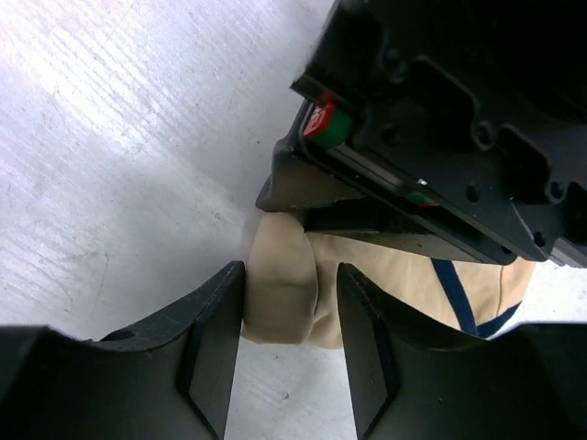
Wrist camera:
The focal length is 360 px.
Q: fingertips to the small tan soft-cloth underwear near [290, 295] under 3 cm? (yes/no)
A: Yes
